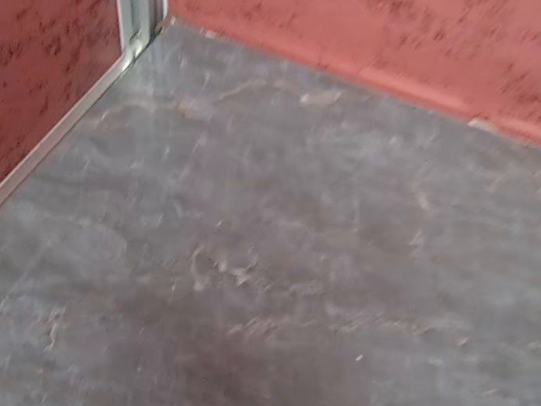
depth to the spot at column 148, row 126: 13.8 in
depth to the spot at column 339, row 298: 11.3 in
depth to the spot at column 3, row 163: 13.9 in
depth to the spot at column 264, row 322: 10.5 in
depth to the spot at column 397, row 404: 9.9 in
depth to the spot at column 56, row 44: 14.7 in
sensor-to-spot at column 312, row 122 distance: 14.9 in
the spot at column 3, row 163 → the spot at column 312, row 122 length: 9.6 in
